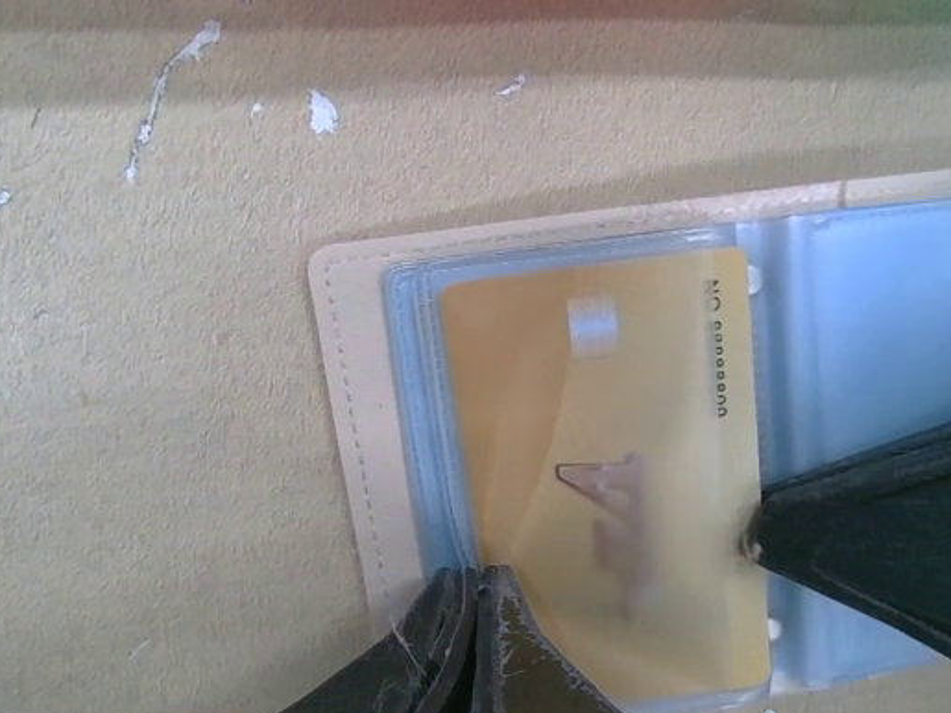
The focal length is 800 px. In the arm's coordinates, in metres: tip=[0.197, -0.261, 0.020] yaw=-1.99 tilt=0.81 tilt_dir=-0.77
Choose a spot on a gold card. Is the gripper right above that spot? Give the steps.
Gold card: pixel (593, 481)
Where the gripper would land: (462, 572)
Error right in the image ≈ 0.020 m
Error up in the image ≈ 0.020 m
Image right, in the arm's axes = (cos(yaw), sin(yaw)) = (cos(-1.99), sin(-1.99)) = (-0.407, -0.913)
Image up, in the arm's axes = (-sin(yaw), cos(yaw)) = (0.913, -0.407)
Move = error right * image right + error up * image up = 0.020 * (-0.407, -0.913) + 0.020 * (0.913, -0.407) = (0.010, -0.026) m
New position = tip + move = (0.197, -0.261) + (0.010, -0.026) = (0.207, -0.287) m
Distance to move = sqrt(0.010^2 + (-0.026)^2) = 0.028 m
Lined up (within 0.02 m)? 0.028 >= 0.02, so no
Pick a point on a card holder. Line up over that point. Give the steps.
Card holder: pixel (351, 425)
Where the gripper would land: (462, 572)
Error right in the image ≈ -0.022 m
Error up in the image ≈ 0.030 m
Image right, in the arm's axes = (cos(yaw), sin(yaw)) = (cos(-1.99), sin(-1.99)) = (-0.407, -0.913)
Image up, in the arm's axes = (-sin(yaw), cos(yaw)) = (0.913, -0.407)
Move = error right * image right + error up * image up = -0.022 * (-0.407, -0.913) + 0.030 * (0.913, -0.407) = (0.036, 0.008) m
New position = tip + move = (0.197, -0.261) + (0.036, 0.008) = (0.233, -0.253) m
Distance to move = sqrt(0.036^2 + 0.008^2) = 0.037 m
Lined up before the move (within 0.02 m)? 0.037 >= 0.02, so no
